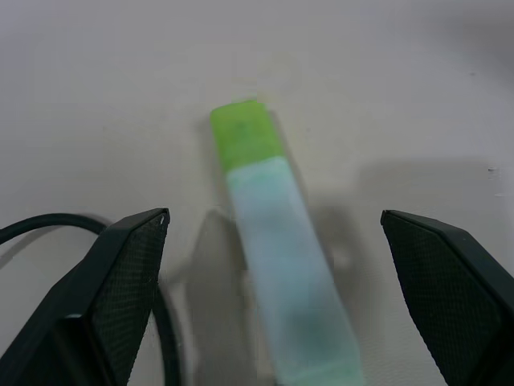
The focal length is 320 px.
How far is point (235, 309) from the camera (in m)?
0.107
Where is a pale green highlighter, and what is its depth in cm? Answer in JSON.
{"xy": [311, 339], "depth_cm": 8.7}
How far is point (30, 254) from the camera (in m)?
0.118
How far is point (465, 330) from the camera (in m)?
0.064
